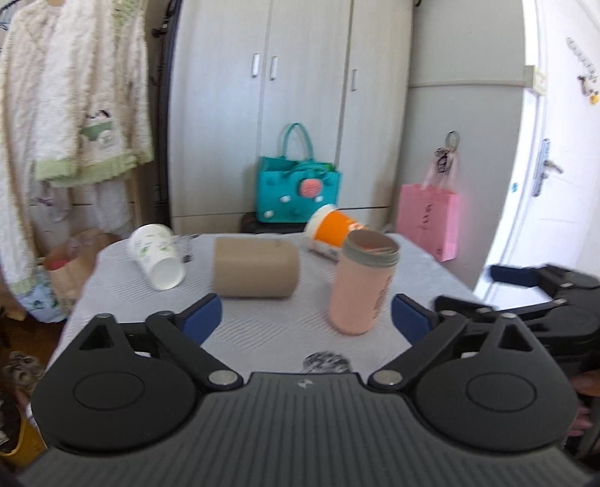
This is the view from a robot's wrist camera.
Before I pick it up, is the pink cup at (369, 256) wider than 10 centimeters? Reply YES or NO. NO
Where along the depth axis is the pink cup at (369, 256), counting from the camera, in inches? 10 inches
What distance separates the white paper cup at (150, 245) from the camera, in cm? 33 centimeters
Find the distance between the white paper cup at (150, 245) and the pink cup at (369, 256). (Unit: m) 0.27 meters
